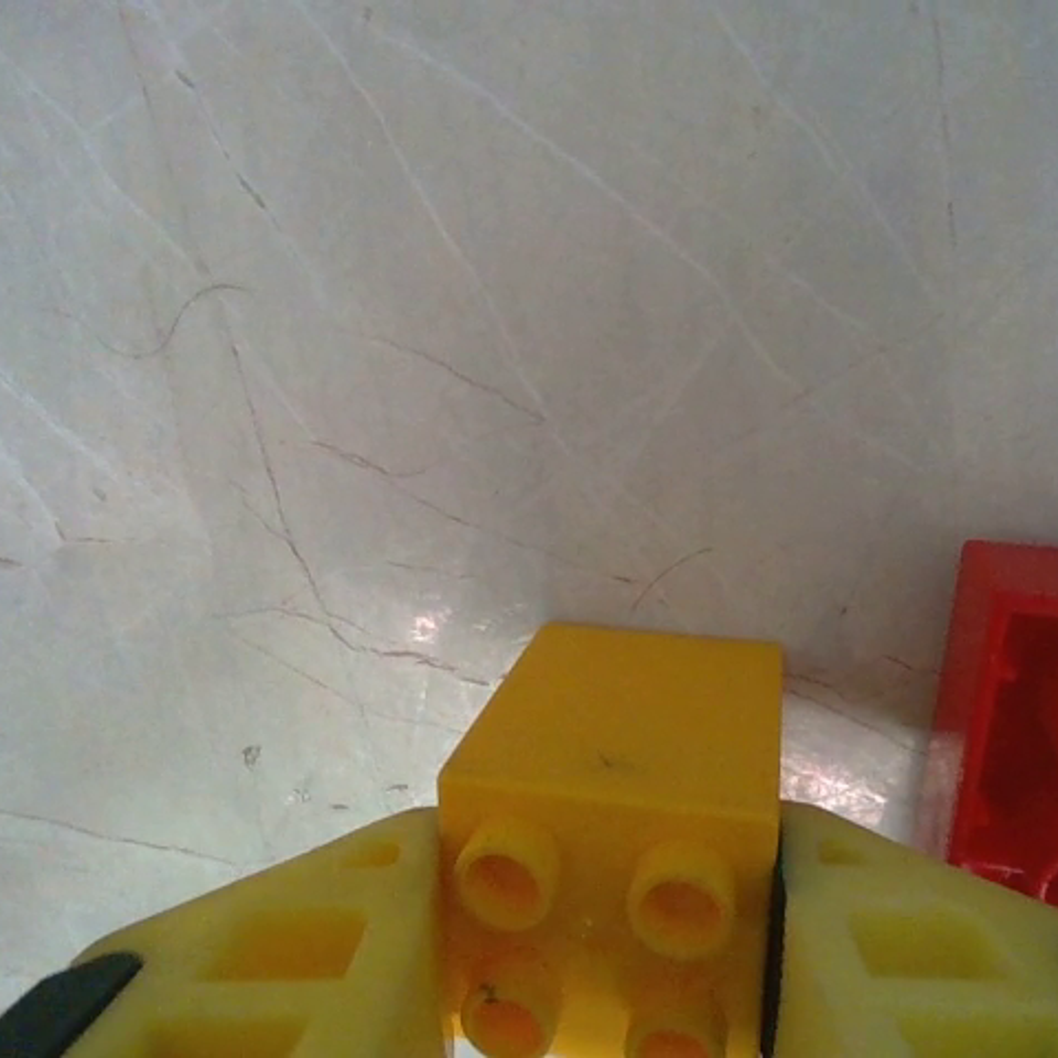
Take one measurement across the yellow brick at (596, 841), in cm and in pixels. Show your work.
True size ≈ 3.1 cm
Opposite edges: (440, 839), (778, 845)
Apparent size = √((778 - 440)² + (845 - 839)²) = 338 px
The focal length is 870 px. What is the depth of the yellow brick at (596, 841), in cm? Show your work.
Distance = focal length · true size / apparent size = 870 · 3.1 / 338 = 8.0 cm
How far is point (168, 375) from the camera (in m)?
0.119
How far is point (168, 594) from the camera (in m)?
0.130
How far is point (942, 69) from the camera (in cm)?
8.8
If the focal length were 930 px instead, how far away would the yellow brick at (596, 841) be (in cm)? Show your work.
Distance = focal length · true size / apparent size = 930 · 3.1 / 338 = 8.5 cm
